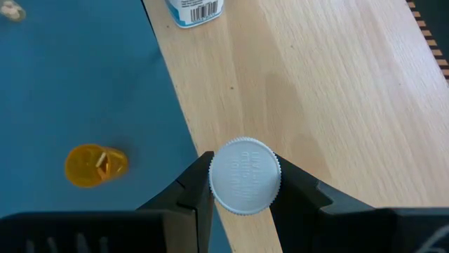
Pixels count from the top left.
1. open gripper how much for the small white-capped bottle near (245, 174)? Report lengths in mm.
25
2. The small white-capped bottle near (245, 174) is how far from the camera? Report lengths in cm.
7.5
